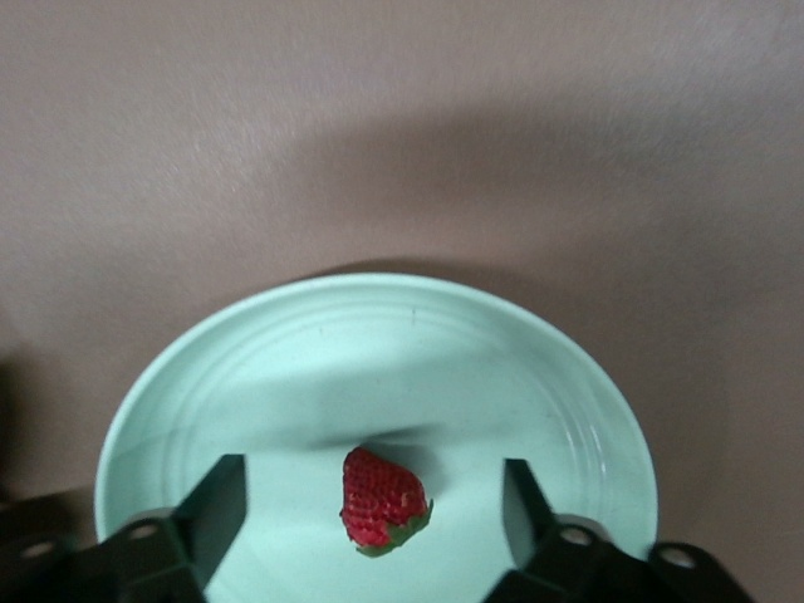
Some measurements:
> Does the plate at 289,490 lie on the left-hand or right-hand side of the gripper?
Left
